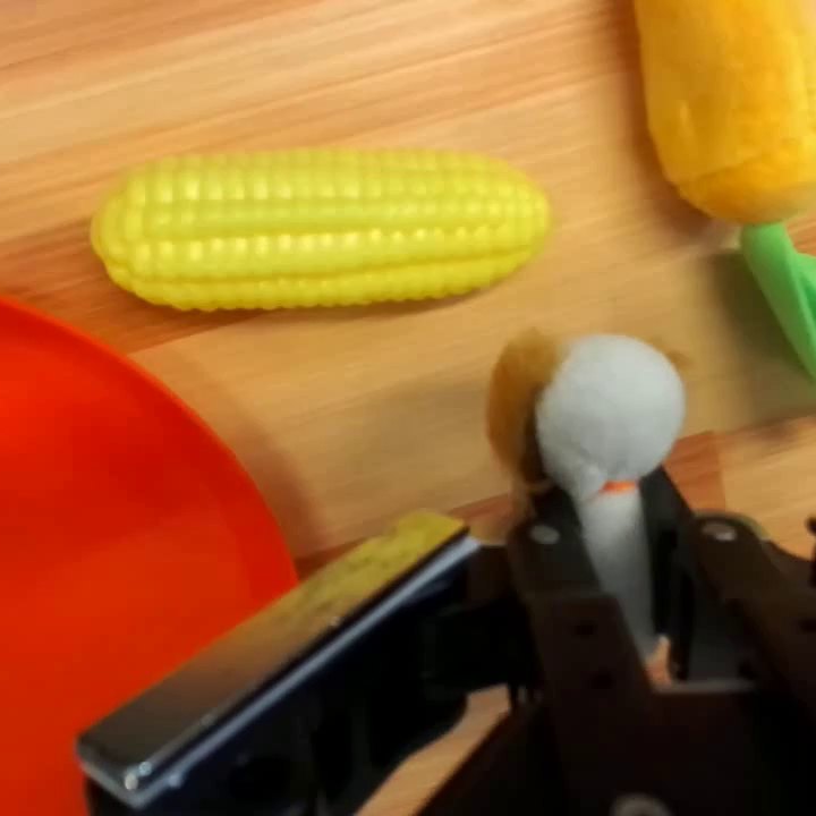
physical length of the yellow corn near (x=299, y=228) (cm): 9.6
straight-line distance the red plate near (x=2, y=530) to the yellow corn near (x=299, y=228) (cm): 10.2
farther target (the yellow corn near (x=299, y=228), the red plate): red plate
the yellow corn near (x=299, y=228)_width (cm): 3.2
